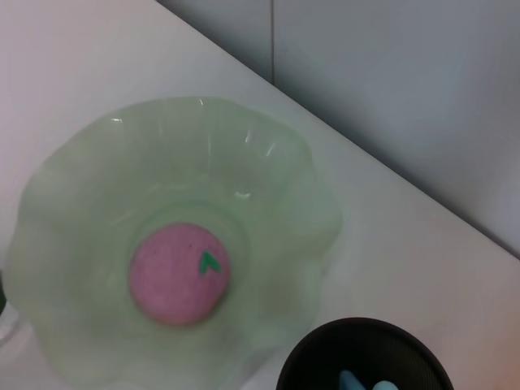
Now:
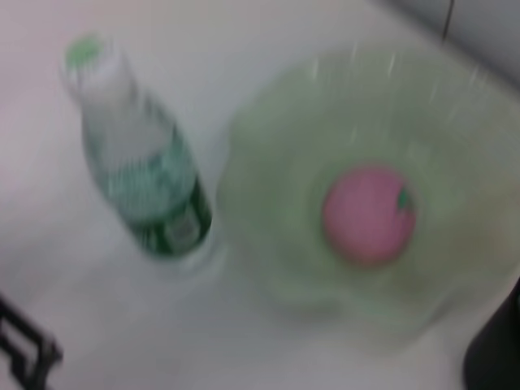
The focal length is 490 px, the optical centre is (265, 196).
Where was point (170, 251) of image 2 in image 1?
out of view
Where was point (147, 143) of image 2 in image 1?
out of view
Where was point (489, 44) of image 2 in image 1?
[310, 85]
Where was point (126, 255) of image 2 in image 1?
out of view
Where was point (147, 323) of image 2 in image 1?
out of view
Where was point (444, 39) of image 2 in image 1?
[271, 78]
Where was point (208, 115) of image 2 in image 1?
[20, 173]
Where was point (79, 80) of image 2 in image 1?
out of view
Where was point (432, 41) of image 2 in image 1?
[258, 81]
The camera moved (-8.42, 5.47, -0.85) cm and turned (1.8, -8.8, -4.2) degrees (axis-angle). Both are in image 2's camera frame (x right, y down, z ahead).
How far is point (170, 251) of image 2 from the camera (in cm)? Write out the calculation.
In image 1: out of view, so can't triangulate
Estimated depth ≈ 34.1 cm
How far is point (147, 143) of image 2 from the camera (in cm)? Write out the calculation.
In image 1: out of view, so can't triangulate
Estimated depth ≈ 27.0 cm
